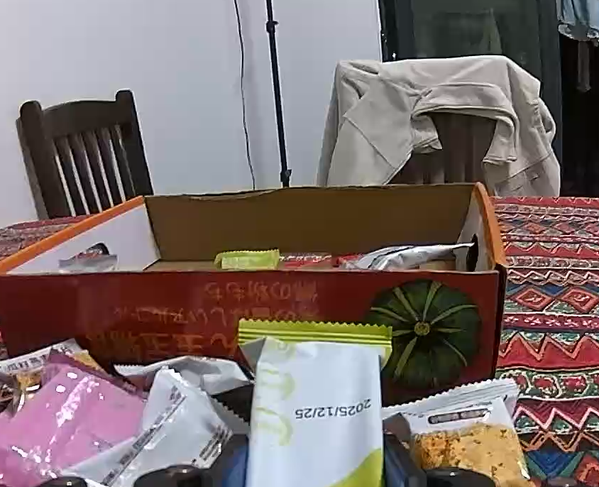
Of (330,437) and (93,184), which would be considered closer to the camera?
(330,437)

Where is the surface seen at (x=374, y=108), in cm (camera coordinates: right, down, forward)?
(17.5, -32.4, 122.8)

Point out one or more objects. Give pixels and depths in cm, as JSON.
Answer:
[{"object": "white-and-green packet", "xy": [317, 449], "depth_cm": 12.2}]

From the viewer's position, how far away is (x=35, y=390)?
0.230 m

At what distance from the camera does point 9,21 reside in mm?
907

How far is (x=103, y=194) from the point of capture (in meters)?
1.186

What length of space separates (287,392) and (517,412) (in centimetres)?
15.2

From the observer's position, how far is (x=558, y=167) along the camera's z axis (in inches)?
44.73

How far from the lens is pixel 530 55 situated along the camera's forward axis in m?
1.876

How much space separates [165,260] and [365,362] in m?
0.419

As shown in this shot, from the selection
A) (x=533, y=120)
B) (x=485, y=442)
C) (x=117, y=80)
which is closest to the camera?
(x=485, y=442)

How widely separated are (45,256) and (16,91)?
0.751m

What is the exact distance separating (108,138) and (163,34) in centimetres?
46.1

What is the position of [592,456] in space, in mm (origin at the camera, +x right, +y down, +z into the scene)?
(131, 91, 194)

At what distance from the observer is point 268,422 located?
0.429ft

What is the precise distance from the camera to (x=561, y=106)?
183.0 centimetres

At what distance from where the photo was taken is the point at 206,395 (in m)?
0.225

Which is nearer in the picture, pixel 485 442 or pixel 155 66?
pixel 485 442
